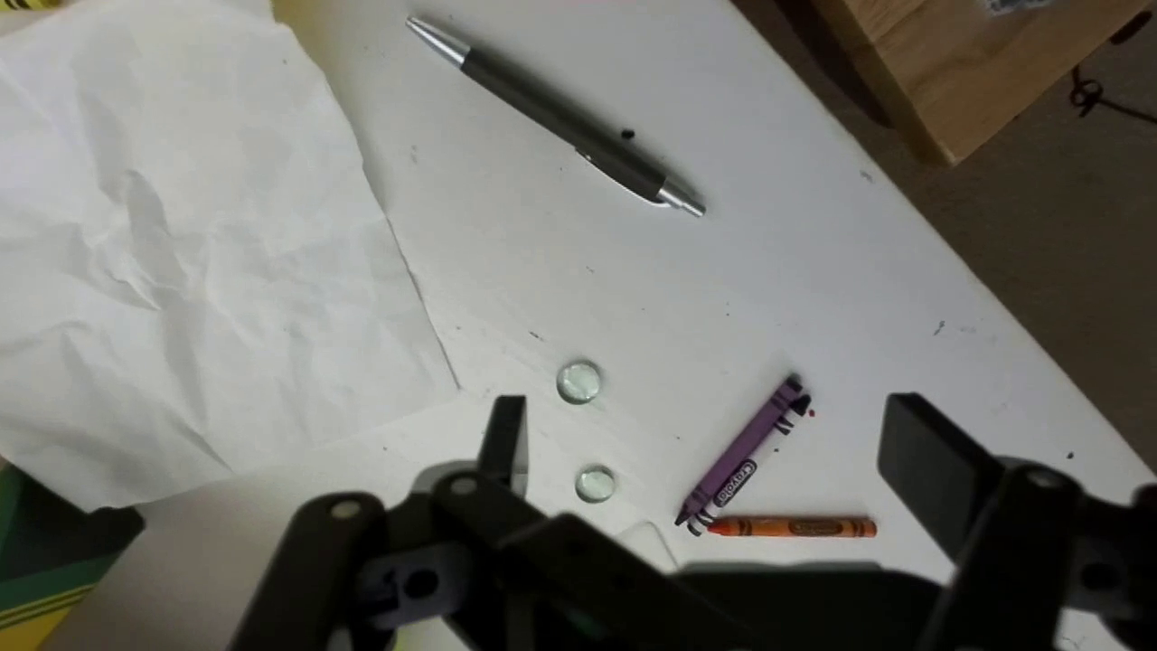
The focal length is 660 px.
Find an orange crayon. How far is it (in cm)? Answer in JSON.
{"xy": [794, 527], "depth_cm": 33.6}
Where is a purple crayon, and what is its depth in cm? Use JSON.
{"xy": [740, 448], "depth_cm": 31.8}
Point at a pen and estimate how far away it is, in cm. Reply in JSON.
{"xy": [570, 117], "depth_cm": 26.2}
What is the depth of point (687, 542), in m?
0.338
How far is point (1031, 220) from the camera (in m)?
1.147
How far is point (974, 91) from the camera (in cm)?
32.2
